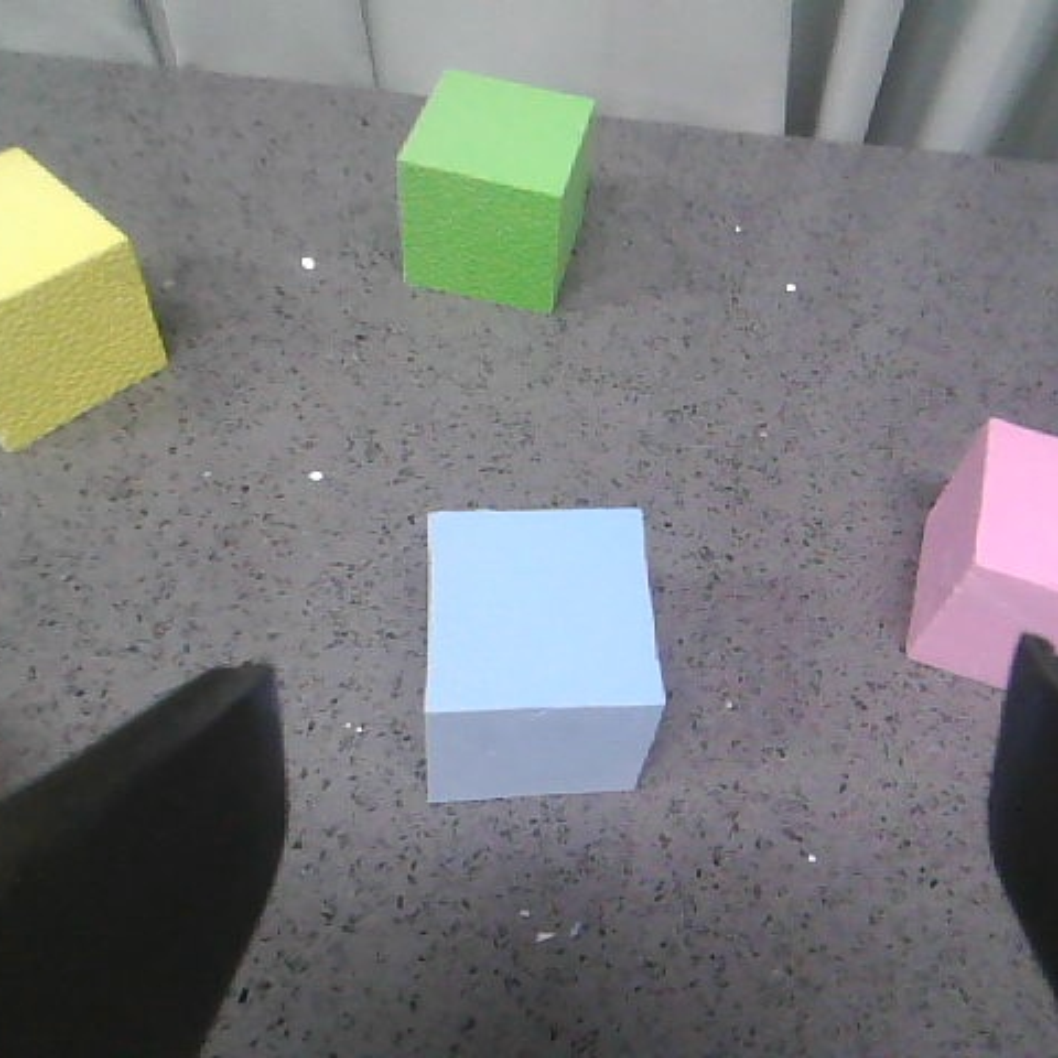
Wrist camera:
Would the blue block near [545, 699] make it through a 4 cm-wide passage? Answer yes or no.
no
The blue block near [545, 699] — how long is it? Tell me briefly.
around 8.0 cm
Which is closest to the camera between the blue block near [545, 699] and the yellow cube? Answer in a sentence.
It's the blue block.
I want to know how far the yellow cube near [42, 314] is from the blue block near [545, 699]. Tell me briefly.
About 20.4 cm apart.
